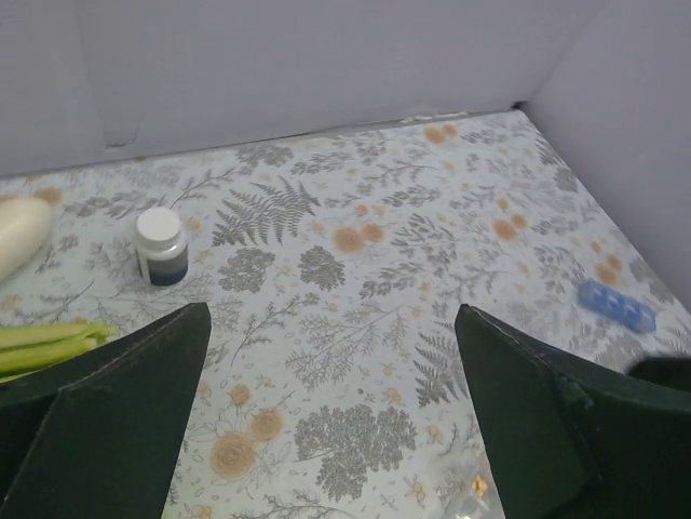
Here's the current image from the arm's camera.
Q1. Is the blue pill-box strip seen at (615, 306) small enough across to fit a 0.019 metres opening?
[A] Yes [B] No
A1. [B] No

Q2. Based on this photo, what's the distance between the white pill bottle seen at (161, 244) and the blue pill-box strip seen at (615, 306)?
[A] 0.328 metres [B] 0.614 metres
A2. [B] 0.614 metres

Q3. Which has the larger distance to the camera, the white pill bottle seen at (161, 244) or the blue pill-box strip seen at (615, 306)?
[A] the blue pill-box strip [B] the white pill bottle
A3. [A] the blue pill-box strip

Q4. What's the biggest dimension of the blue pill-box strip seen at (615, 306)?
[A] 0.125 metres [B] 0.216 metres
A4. [A] 0.125 metres

